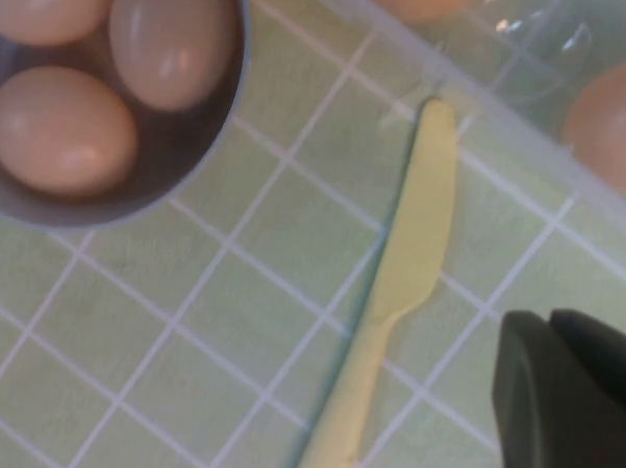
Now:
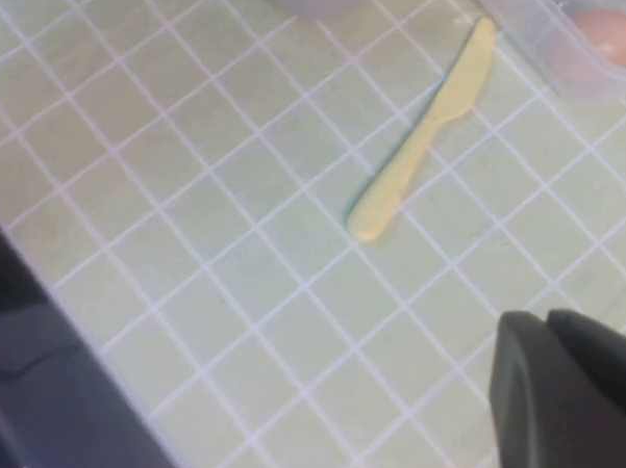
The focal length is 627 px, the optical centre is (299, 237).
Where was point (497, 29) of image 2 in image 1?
[459, 117]
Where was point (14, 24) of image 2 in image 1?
out of view
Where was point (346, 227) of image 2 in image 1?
out of view
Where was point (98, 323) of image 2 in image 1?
out of view
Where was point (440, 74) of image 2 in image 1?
[375, 230]
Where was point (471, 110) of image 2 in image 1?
[440, 282]
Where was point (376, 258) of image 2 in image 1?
out of view
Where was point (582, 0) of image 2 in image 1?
[606, 18]
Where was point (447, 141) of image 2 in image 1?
[412, 345]
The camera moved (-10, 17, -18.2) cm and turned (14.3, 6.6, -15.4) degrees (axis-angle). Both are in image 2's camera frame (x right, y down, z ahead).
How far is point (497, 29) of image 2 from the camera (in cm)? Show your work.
In image 1: (459, 117)
Lens distortion: small
Without the rotation = (459, 117) rotated by (-14.3, -6.6, 15.4) degrees = (388, 310)
Shift in y = 310 − 29 = 281 px
Pixels from centre = 310 − 237 = 73 px
Depth = (focal length × move down − pixels from centre × move ahead) / shift = (627 × 17 − 73 × (-18.2)) / 281 = (10659 − (-1328.6)) / 281 = 11987.6 / 281 = 42.7 cm
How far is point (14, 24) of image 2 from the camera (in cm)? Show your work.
In image 1: out of view, so can't triangulate
Depth ≈ 42.1 cm
